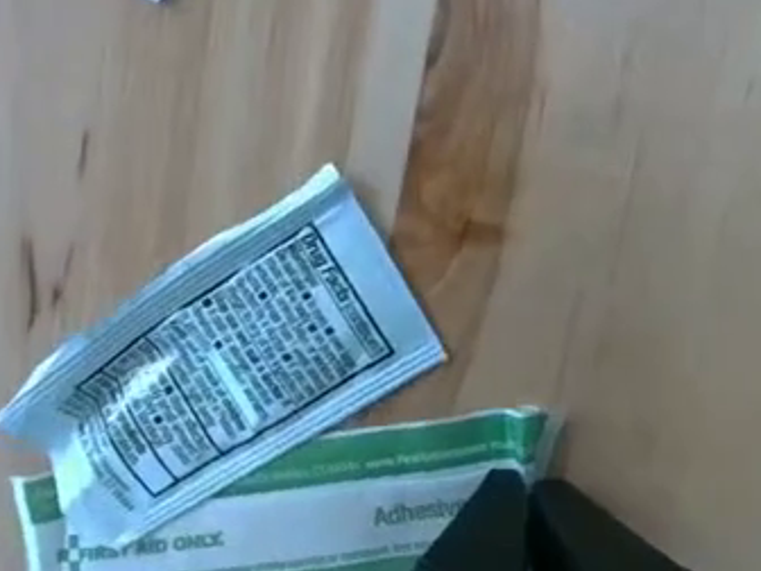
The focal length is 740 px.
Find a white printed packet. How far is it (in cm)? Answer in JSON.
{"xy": [227, 361], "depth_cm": 10.0}
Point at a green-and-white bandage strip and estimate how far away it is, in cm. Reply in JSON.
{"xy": [281, 549], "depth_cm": 10.4}
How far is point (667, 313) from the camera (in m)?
0.095
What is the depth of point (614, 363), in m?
0.097
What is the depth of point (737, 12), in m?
0.088
